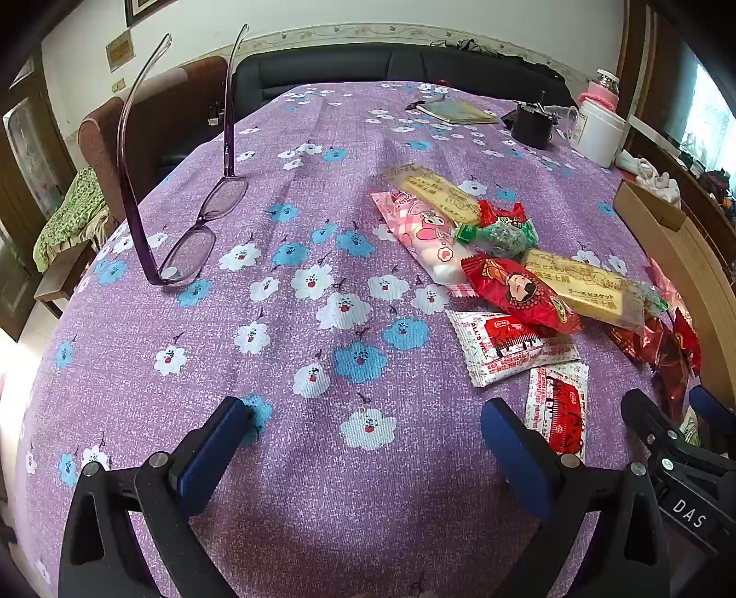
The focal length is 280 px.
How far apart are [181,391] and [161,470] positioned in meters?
0.066

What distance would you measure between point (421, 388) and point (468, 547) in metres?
0.073

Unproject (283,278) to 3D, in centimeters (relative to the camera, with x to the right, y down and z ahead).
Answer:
(-4.4, -2.1, 14.9)

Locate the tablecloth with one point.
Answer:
[321, 137]

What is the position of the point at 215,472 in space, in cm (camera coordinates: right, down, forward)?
(-4.9, 5.1, 7.4)

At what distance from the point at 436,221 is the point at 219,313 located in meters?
0.130

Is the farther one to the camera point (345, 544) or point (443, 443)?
point (443, 443)

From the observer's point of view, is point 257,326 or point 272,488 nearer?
point 272,488

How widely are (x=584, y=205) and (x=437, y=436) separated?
274mm

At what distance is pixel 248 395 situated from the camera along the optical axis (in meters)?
0.114

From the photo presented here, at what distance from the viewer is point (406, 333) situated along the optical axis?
0.132 m

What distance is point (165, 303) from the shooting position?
5.57 inches

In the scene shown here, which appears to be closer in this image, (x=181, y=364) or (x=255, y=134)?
(x=181, y=364)

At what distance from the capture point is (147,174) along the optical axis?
831mm

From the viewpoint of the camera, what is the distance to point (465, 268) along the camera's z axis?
5.07 inches

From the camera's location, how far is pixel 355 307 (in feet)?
0.455

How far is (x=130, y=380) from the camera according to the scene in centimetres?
11.3

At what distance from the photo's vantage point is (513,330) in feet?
0.382
